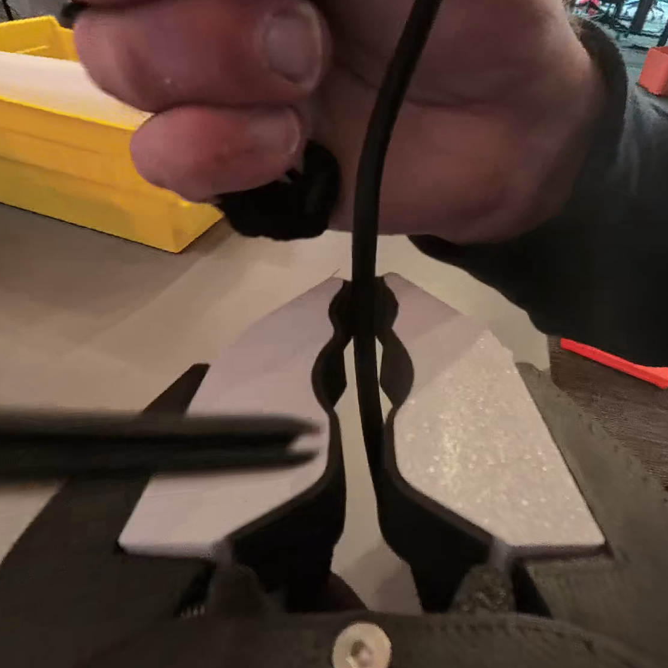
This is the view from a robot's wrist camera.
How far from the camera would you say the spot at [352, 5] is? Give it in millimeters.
103 mm
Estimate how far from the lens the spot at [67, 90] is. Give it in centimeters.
38.2 cm
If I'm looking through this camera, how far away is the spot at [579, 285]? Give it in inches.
7.4 in
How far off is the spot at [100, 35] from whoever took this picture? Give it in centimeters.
9.9 cm
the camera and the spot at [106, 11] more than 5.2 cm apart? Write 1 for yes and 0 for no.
1
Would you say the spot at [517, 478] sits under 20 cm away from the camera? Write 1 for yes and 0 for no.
1
